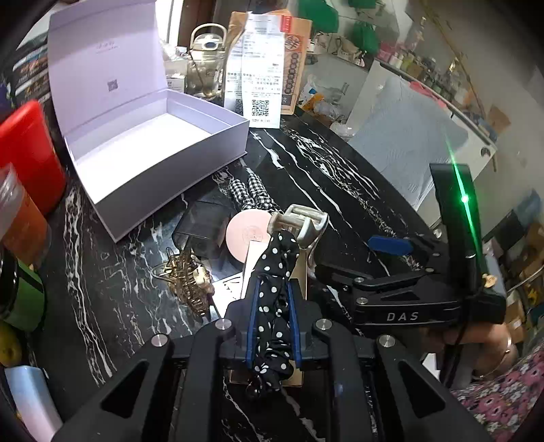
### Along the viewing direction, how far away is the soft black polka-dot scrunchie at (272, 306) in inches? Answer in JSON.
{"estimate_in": 4.1}

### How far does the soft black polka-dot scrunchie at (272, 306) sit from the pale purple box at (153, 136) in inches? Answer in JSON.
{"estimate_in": 13.3}

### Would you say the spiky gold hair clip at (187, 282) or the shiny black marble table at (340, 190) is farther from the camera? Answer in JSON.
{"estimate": "shiny black marble table"}

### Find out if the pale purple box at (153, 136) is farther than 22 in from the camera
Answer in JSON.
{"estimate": false}

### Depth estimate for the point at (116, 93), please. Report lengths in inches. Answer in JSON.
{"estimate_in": 8.9}

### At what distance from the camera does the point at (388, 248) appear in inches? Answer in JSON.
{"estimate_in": 8.7}

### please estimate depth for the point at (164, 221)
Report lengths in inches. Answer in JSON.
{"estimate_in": 8.2}

